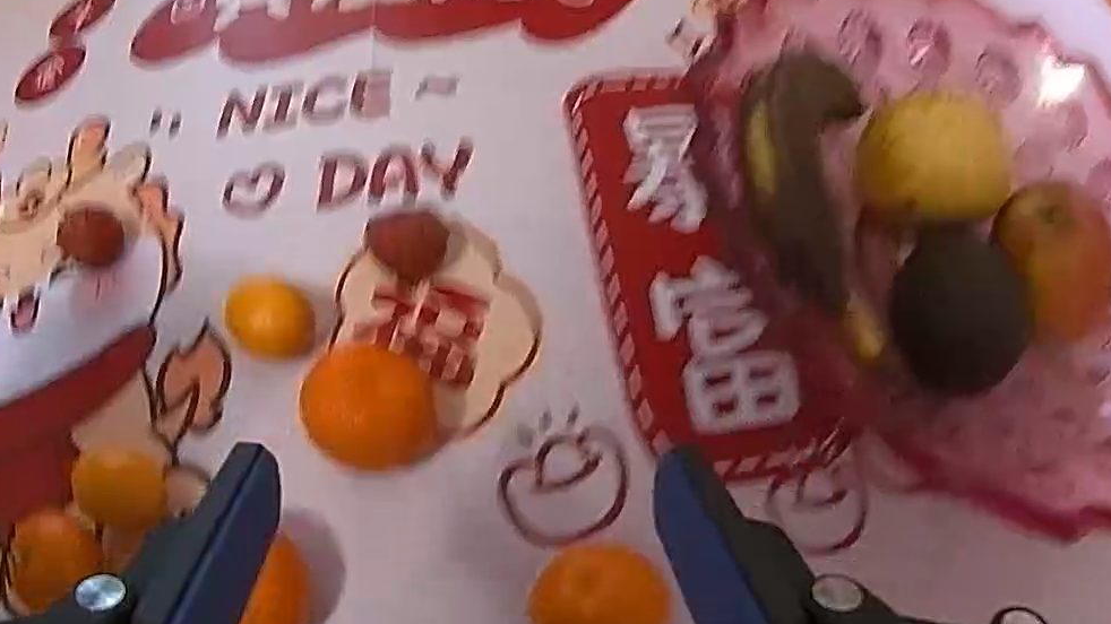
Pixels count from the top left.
1. Excluding the object nearer the left edge of the view, which one remains, the red apple or the stemless round orange mandarin near (365, 400)?
Options: the stemless round orange mandarin | the red apple
the red apple
2. If the red apple and the stemless round orange mandarin near (365, 400) swapped places, on which side of the stemless round orange mandarin near (365, 400) would the red apple then be in the image, left or right?
Options: right | left
left
3. With sorted(objs, key=lambda o: o.x), would the yellow fruit near (931, 155) appear after or before a detection at the image's centre column?
Options: after | before
after
